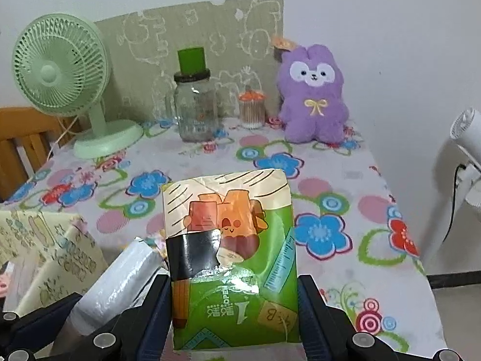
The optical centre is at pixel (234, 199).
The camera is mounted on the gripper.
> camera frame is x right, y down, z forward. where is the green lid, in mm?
(-78, -276, 509)
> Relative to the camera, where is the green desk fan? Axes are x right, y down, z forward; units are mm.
(-308, -249, 431)
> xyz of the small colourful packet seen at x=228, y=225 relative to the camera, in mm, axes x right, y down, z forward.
(-2, 7, 116)
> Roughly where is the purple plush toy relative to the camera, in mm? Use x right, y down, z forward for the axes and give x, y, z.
(154, -179, 530)
